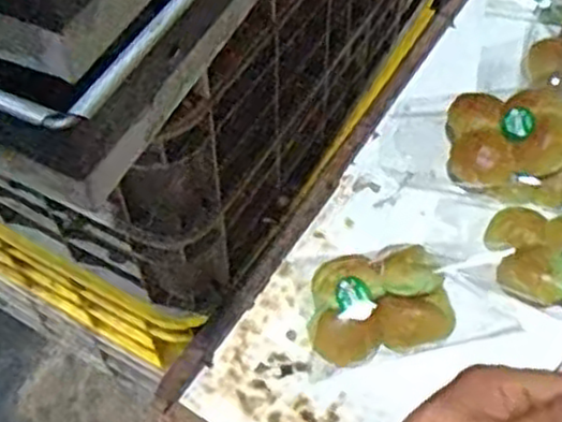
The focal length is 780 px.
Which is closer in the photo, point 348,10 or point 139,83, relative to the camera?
point 139,83

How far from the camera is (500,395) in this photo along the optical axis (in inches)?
15.42

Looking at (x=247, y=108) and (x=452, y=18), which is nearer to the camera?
(x=247, y=108)

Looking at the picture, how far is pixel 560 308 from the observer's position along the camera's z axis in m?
0.734

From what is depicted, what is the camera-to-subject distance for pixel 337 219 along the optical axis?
803mm

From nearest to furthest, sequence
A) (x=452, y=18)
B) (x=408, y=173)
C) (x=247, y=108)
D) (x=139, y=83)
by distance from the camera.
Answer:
1. (x=139, y=83)
2. (x=247, y=108)
3. (x=408, y=173)
4. (x=452, y=18)

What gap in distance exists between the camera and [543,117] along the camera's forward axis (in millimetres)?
761

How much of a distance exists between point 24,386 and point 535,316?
24.61 inches

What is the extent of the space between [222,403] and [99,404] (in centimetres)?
33.9

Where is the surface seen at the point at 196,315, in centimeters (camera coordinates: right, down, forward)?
(-8.0, 9.5, 74.0)

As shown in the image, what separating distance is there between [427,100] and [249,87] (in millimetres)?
324

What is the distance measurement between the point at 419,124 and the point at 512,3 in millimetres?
221

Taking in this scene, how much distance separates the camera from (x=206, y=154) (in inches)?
23.81

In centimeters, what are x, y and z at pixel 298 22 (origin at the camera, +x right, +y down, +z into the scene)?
(1.5, -16.3, 65.4)

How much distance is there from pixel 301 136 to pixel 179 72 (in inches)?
16.22

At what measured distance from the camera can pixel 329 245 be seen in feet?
2.582

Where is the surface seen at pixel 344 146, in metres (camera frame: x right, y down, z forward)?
(0.068, -0.072, 0.851)

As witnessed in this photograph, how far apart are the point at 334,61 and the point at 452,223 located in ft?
0.644

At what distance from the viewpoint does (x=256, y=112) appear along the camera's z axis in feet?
2.131

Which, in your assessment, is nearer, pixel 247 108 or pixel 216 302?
pixel 247 108

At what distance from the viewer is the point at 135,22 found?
1.025 ft

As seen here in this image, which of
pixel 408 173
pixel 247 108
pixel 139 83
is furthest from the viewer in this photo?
pixel 408 173

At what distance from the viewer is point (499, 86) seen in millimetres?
894
